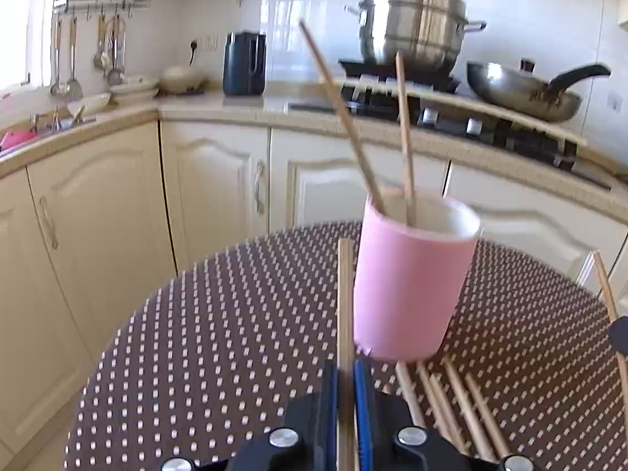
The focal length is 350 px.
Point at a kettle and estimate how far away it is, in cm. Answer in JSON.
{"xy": [247, 48], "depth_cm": 88.6}
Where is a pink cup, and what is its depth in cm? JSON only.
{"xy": [411, 273], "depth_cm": 21.5}
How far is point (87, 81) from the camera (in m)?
0.924
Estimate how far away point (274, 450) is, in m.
0.069
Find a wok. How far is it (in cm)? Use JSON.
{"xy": [501, 86], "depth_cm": 63.9}
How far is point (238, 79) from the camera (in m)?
0.947
